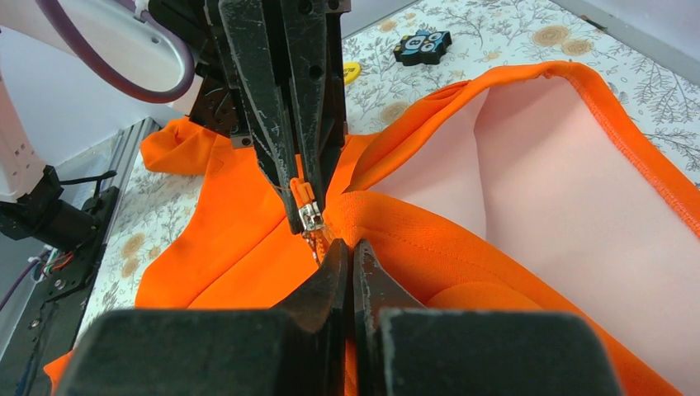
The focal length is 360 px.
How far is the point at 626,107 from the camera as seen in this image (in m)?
0.32

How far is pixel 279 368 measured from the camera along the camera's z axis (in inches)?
1.26

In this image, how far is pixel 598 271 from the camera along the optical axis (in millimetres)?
253

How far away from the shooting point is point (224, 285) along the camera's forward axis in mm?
371

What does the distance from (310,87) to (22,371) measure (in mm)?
516

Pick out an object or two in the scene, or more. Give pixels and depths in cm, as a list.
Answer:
- small black block (421,46): 47.5 cm

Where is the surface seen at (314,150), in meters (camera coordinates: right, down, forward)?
(-0.020, -0.027, 0.184)

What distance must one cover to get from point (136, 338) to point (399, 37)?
1.914ft

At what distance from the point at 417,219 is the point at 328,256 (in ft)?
0.17

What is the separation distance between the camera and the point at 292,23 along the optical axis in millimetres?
180

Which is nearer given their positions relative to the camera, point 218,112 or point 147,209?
point 218,112

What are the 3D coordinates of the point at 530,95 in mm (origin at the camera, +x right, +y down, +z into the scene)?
(165, -100, 331)

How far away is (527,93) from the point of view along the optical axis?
0.33 metres

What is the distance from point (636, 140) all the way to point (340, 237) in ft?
0.93

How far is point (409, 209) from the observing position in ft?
0.51

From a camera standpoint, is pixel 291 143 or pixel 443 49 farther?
pixel 443 49

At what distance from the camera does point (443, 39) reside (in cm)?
46.9

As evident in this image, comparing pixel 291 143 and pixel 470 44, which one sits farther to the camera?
pixel 470 44
